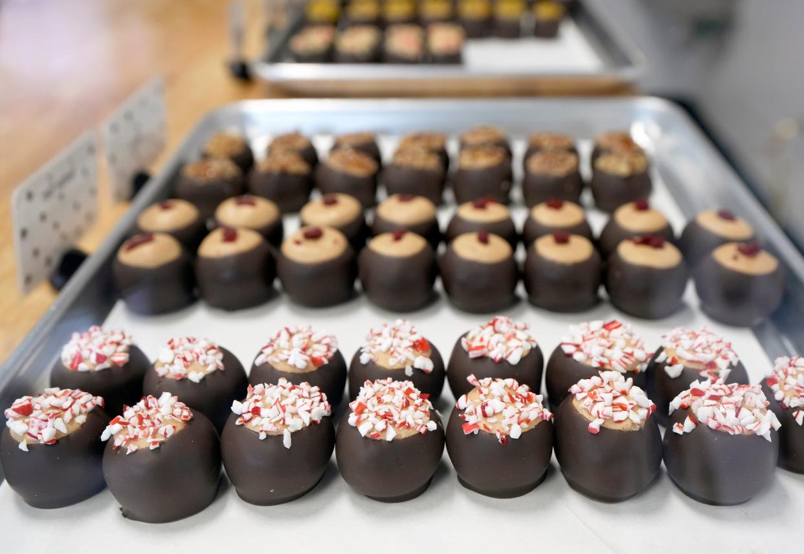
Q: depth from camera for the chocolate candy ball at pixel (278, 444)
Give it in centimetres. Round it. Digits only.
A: 31
